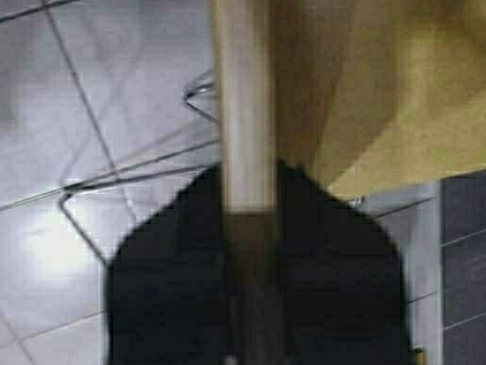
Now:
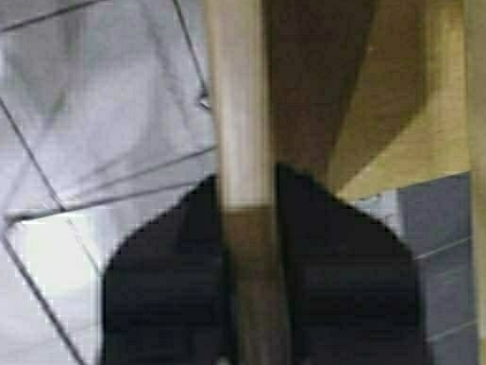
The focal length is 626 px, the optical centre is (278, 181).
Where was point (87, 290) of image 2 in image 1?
hidden
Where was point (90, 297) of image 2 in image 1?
hidden
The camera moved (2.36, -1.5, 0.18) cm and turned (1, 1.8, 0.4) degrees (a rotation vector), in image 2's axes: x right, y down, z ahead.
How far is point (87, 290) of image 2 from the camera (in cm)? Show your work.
Same point in image 1: hidden, so can't triangulate
Depth: about 103.8 cm
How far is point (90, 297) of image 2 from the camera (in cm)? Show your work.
Same point in image 1: hidden, so can't triangulate
Depth: about 104.9 cm
